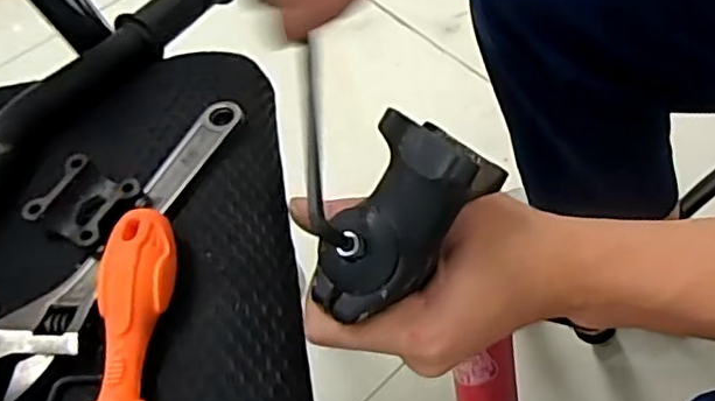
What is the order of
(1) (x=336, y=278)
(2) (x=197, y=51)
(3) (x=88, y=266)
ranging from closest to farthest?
(1) (x=336, y=278) → (3) (x=88, y=266) → (2) (x=197, y=51)

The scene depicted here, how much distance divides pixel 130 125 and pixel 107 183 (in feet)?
0.138

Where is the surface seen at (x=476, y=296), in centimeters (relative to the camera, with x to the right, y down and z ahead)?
(4.8, 3.9, 26.6)

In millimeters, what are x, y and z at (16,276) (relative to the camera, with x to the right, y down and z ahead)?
(-181, 42, 393)

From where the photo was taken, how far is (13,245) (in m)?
0.394

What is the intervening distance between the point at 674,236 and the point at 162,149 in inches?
10.92

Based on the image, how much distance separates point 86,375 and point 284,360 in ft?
0.294

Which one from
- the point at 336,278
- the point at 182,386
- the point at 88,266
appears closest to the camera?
the point at 336,278

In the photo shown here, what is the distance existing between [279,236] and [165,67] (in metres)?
0.147

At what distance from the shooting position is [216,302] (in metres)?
0.345

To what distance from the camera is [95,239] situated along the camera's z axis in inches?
14.17

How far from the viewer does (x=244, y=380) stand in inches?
12.64

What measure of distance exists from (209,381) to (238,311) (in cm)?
3.6

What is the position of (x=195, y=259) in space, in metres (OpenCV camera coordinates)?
(-0.081, 0.031, 0.360)

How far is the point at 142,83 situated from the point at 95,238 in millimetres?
115

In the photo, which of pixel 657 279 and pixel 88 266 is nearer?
pixel 657 279

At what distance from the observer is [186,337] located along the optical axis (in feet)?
1.112

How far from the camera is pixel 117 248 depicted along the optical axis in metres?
0.333

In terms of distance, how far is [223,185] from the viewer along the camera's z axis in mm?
389

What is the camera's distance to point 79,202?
0.380 m

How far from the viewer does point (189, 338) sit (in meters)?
0.338

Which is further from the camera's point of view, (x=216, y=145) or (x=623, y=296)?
(x=216, y=145)

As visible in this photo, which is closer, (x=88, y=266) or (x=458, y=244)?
(x=458, y=244)
